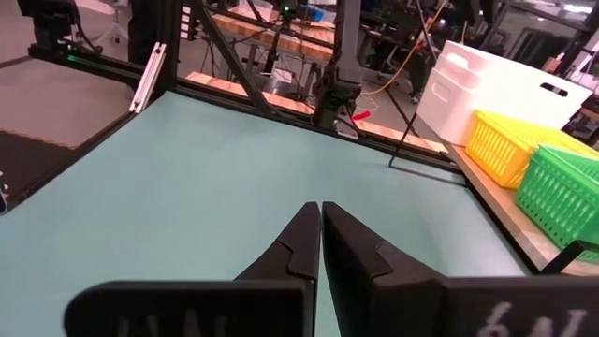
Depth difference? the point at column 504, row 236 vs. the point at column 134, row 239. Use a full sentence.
From the camera, the point at column 504, row 236 is more distant than the point at column 134, row 239 by 0.232 metres.

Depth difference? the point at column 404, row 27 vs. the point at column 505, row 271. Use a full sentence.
From the camera, the point at column 404, row 27 is more distant than the point at column 505, row 271 by 3.235 metres.

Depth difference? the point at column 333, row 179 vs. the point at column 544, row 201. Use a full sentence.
From the camera, the point at column 333, row 179 is more distant than the point at column 544, row 201 by 0.258 metres.

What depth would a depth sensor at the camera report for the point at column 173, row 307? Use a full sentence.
The point at column 173, row 307 lies at roughly 0.035 metres from the camera.

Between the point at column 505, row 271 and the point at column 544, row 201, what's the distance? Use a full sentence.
The distance from the point at column 505, row 271 to the point at column 544, row 201 is 0.235 metres.

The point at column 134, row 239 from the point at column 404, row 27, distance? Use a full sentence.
In the real scene, the point at column 134, row 239 and the point at column 404, row 27 are separated by 4.116 metres, point to point.

